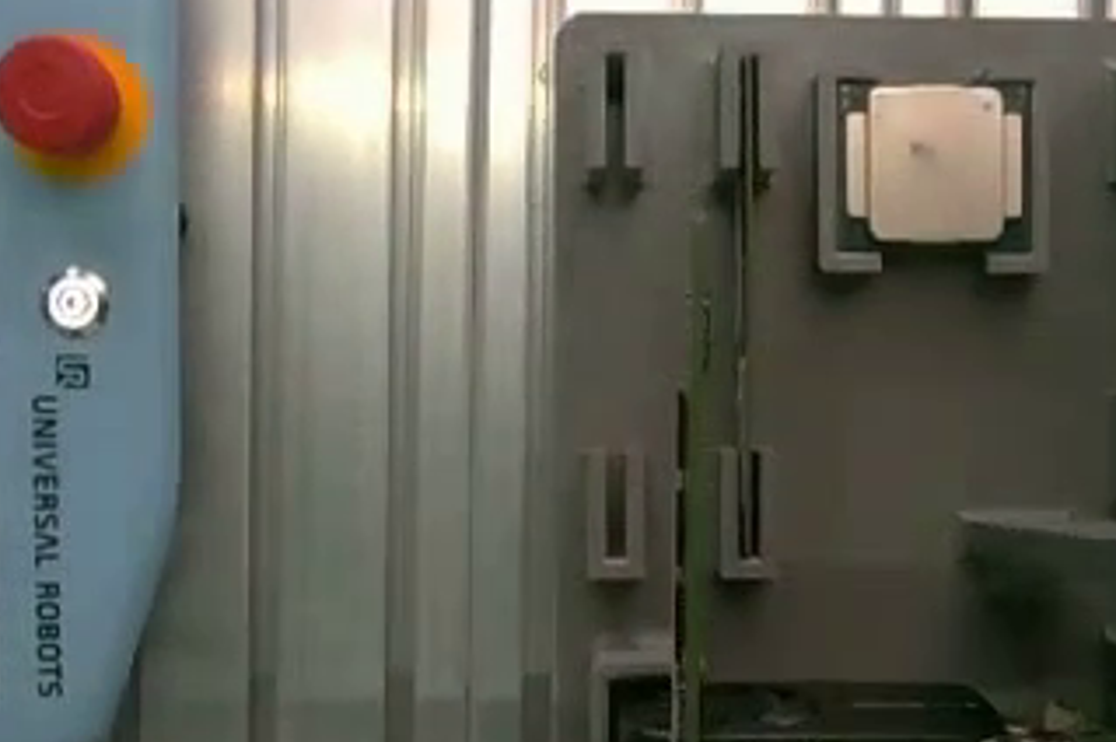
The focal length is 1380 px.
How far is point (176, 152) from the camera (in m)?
0.363
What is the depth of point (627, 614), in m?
0.392
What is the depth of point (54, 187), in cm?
35.5
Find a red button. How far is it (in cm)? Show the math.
Pixel: (57, 99)
Endpoints: (55, 36), (55, 155)
Span in pixels = 155 - 36 = 119 px
Real span ≈ 2.8 cm
Depth = focal length · real span / span in pixels = 1380 · 2.8 / 119 = 32.5 cm
